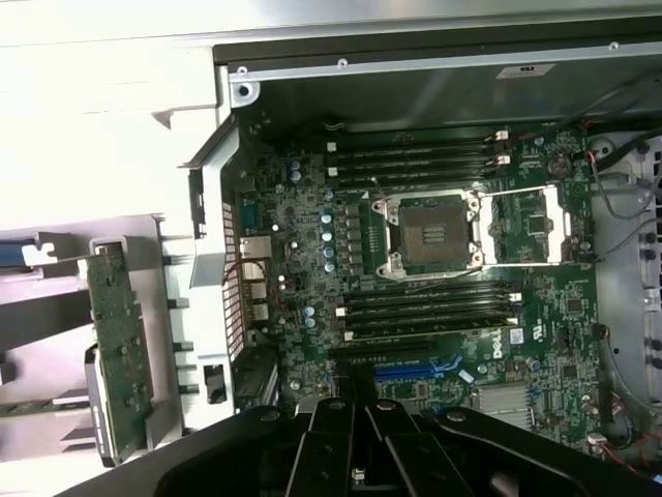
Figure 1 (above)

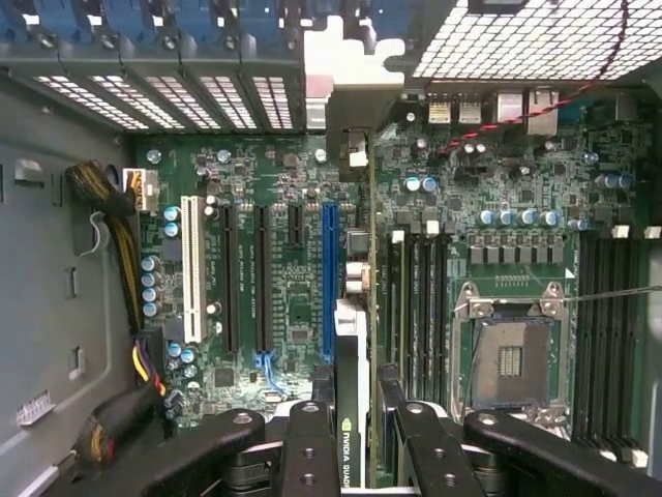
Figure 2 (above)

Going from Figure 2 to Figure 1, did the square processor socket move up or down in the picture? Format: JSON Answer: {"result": "up"}
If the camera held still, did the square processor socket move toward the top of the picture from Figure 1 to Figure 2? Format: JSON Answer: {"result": "no"}
